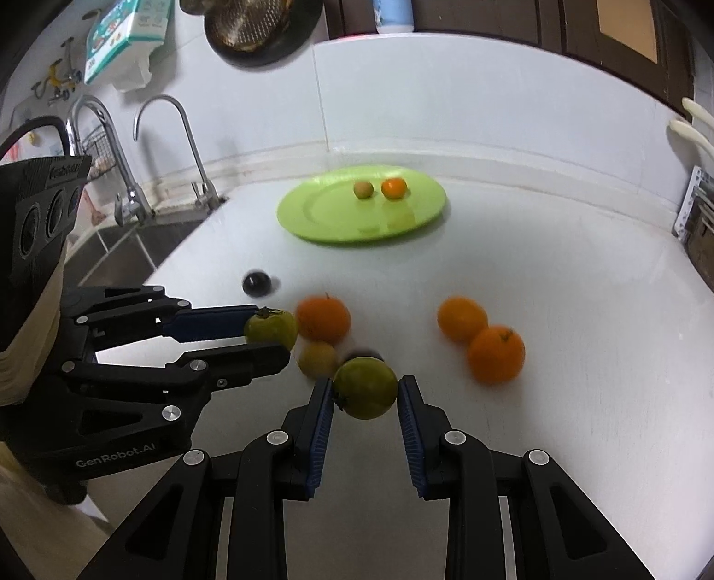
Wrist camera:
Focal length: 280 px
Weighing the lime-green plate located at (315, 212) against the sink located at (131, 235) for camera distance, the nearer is the lime-green plate.
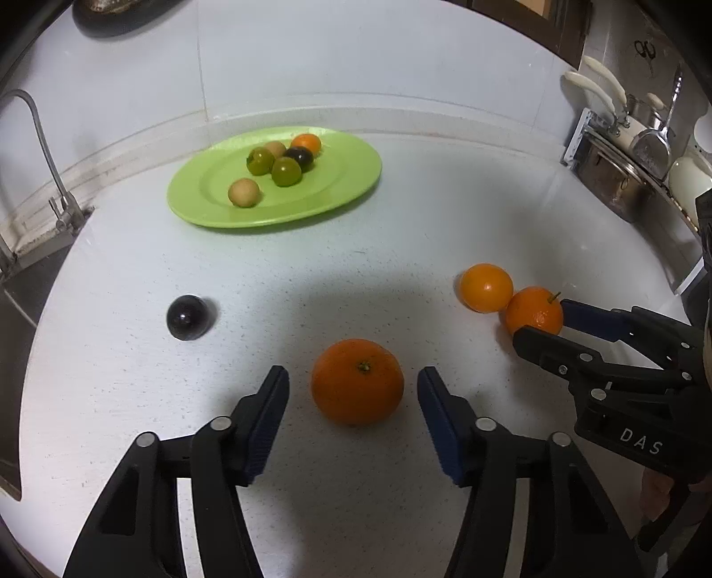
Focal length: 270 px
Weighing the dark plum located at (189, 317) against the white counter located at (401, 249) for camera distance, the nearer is the dark plum.
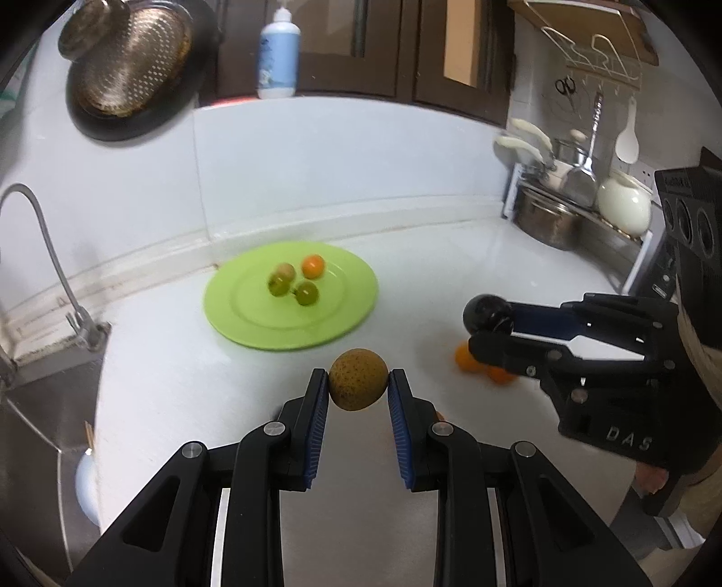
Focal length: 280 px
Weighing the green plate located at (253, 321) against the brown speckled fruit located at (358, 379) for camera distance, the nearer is the brown speckled fruit.
